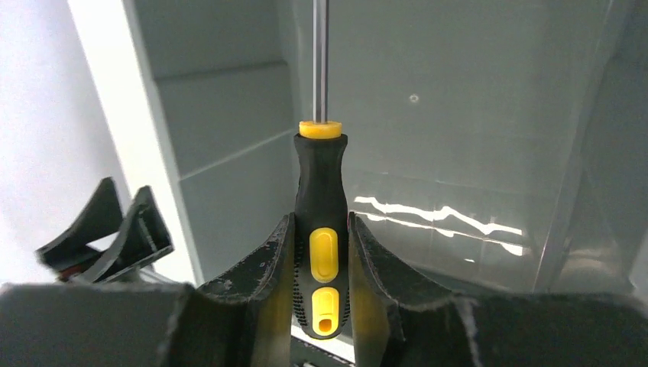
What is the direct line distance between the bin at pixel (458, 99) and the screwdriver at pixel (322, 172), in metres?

roughly 0.201 m

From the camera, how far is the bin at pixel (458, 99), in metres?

roughly 0.279 m

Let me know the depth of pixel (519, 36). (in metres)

roughly 0.242 m

